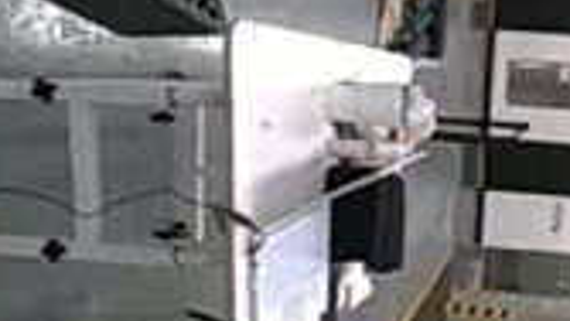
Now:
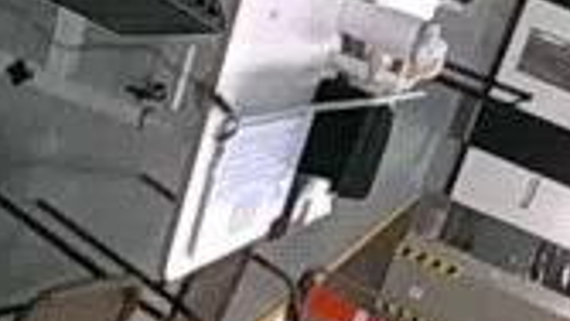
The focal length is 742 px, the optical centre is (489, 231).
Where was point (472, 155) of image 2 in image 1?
[490, 198]
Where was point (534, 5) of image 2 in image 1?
[503, 39]
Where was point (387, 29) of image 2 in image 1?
[372, 103]
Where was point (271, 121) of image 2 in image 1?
[292, 222]
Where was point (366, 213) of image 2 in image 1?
[408, 282]
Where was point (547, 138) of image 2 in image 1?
[556, 159]
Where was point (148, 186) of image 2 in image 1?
[198, 320]
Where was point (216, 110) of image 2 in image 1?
[240, 228]
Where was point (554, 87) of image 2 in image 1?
[548, 108]
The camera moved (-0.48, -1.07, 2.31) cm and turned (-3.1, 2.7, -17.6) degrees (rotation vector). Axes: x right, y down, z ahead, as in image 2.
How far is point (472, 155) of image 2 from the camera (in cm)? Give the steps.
Match in image 1: (490, 198)
Lens distortion: small
With the camera's turn undone = (490, 198) rotated by (3.1, -2.7, 17.6) degrees = (472, 155)
Parallax in x = 472 - 472 = 0 px, too small to triangulate
Estimated depth ≈ 964.6 cm
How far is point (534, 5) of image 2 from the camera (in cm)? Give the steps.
Match in image 1: (503, 39)
Lens distortion: small
With the camera's turn undone = (503, 39) rotated by (3.1, -2.7, 17.6) degrees = (533, 5)
Parallax in x = 533 - 534 = -1 px, too small to triangulate
Estimated depth ≈ 925.8 cm
